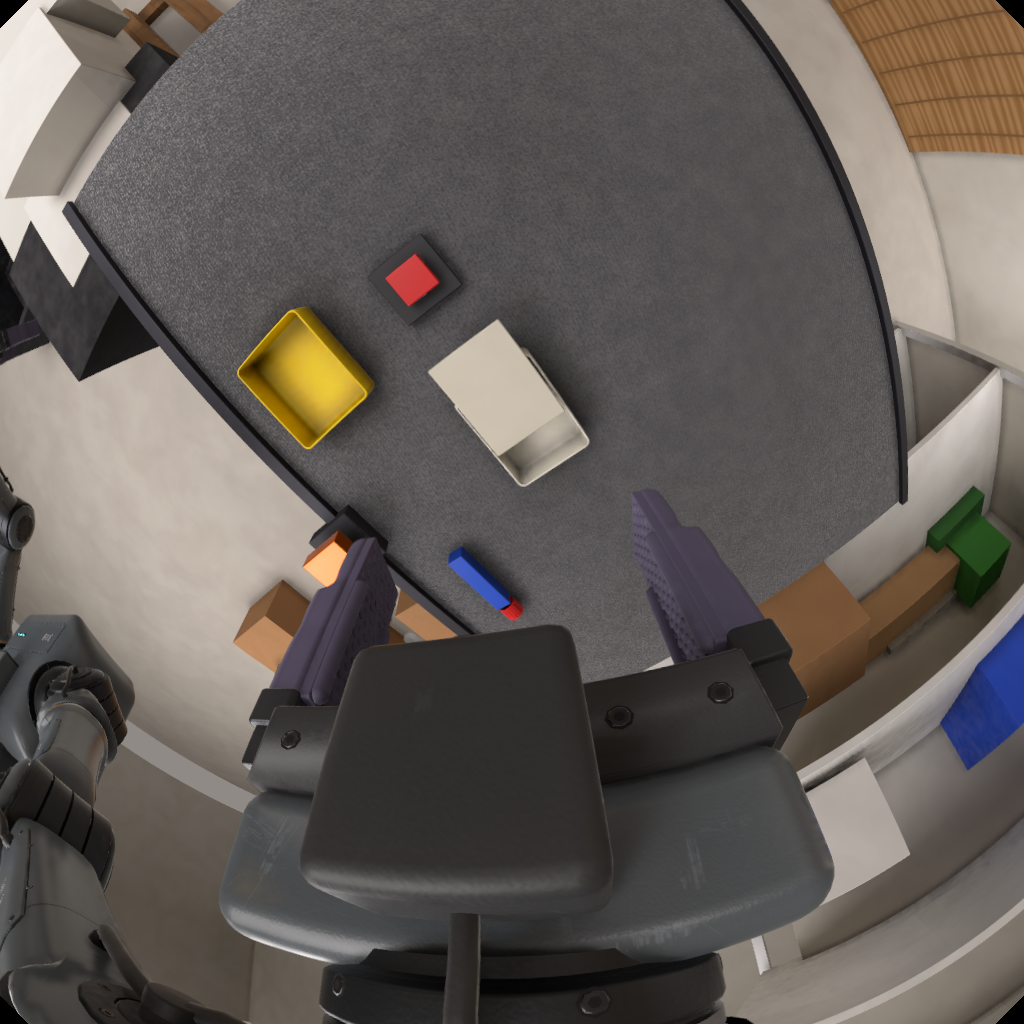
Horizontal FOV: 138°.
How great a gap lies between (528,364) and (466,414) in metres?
0.103

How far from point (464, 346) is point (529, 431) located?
142 millimetres

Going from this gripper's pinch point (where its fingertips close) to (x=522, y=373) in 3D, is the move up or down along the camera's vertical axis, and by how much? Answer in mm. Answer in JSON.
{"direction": "up", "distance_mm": 187}

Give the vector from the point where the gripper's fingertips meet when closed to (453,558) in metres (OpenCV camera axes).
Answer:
(-0.096, 0.065, 0.544)

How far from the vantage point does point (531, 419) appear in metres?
0.548

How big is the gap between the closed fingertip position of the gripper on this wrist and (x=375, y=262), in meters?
0.495

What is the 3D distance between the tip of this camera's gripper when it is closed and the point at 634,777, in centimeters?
11.0

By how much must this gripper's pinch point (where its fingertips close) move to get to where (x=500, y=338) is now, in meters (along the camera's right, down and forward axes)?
(-0.012, -0.224, 0.331)

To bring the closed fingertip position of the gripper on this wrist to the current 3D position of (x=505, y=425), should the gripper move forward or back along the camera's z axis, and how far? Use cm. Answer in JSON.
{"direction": "forward", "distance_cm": 39.3}

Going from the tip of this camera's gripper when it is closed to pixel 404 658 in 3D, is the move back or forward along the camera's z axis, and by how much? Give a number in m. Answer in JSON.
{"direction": "back", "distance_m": 0.105}

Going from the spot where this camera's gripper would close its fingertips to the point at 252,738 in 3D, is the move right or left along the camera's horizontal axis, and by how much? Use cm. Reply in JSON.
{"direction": "left", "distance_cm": 5.9}

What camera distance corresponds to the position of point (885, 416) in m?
0.631

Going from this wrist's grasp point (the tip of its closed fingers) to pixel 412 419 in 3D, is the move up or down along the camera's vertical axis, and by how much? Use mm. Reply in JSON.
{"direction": "up", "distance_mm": 147}

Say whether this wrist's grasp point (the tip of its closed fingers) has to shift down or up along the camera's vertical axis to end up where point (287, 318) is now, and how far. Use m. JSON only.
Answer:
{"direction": "up", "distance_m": 0.268}

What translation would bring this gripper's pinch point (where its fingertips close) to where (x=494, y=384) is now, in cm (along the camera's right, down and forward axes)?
(-2.0, -17.4, 36.2)

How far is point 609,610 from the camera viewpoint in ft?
2.737

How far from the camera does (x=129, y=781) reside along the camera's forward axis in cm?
291.0

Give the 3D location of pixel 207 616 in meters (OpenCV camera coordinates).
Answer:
(-1.724, 0.592, 1.925)

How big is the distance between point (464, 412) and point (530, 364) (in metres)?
0.105

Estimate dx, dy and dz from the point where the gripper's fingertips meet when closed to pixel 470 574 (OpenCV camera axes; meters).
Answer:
(-0.069, 0.093, 0.555)
